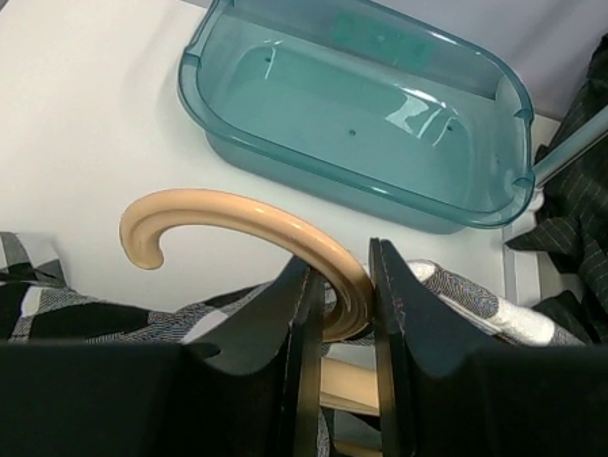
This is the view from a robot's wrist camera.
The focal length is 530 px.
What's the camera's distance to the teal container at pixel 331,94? Approximately 0.627 metres.
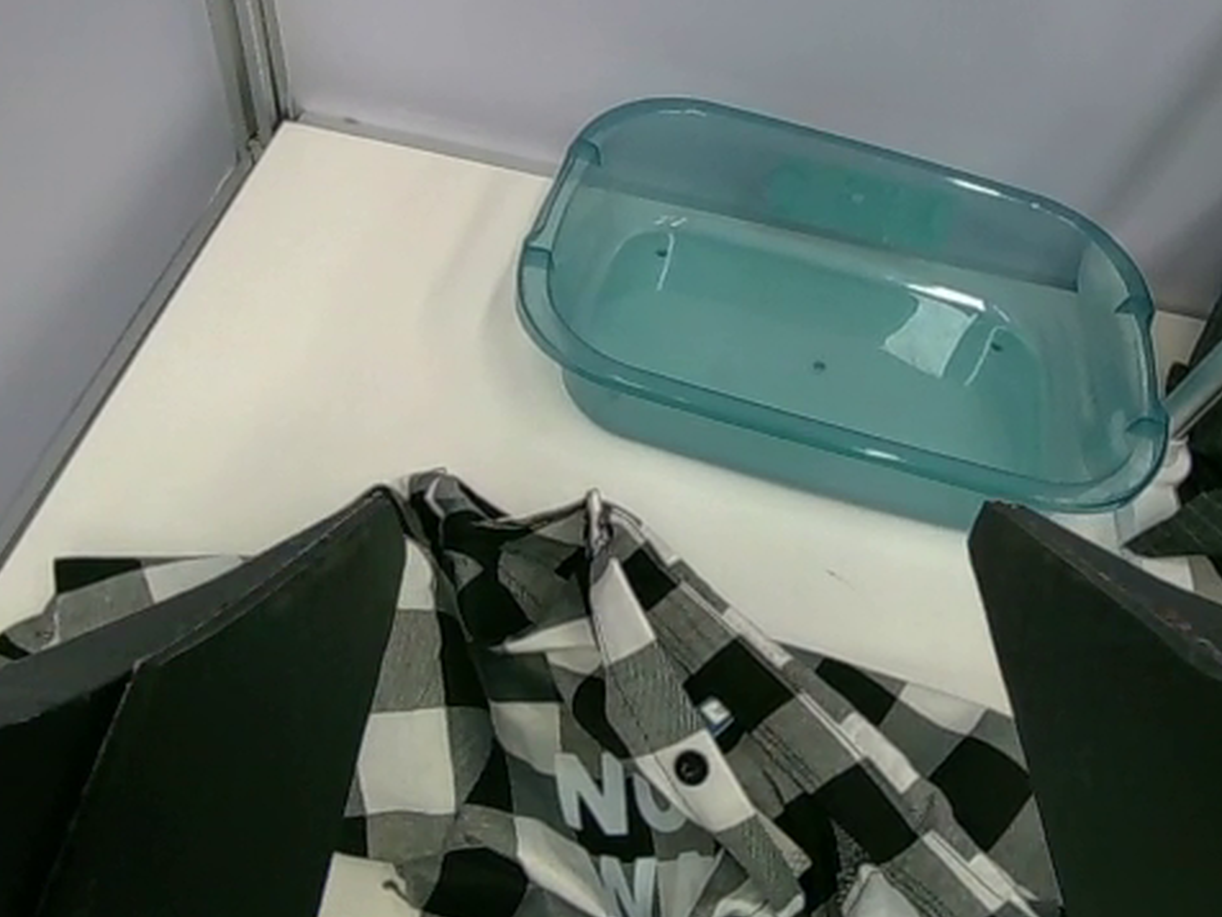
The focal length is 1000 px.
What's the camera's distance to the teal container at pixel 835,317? Approximately 0.673 metres.
